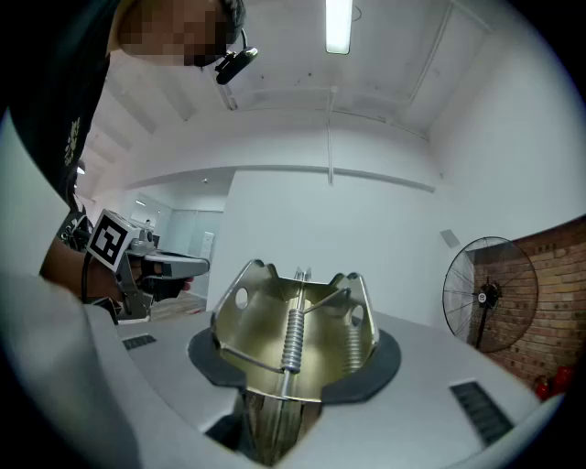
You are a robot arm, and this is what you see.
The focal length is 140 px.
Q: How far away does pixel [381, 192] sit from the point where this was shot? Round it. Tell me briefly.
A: About 120 cm.
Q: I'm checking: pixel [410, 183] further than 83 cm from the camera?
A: yes
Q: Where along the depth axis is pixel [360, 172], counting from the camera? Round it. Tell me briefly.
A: Approximately 123 cm.
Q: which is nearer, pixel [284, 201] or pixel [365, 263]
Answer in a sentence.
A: It looks like pixel [365, 263] is nearer.
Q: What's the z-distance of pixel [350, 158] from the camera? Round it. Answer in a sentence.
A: I'd estimate 126 cm.
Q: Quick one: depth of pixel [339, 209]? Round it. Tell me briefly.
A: About 120 cm.
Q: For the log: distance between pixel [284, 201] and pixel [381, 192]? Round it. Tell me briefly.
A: Estimated: 96 cm.
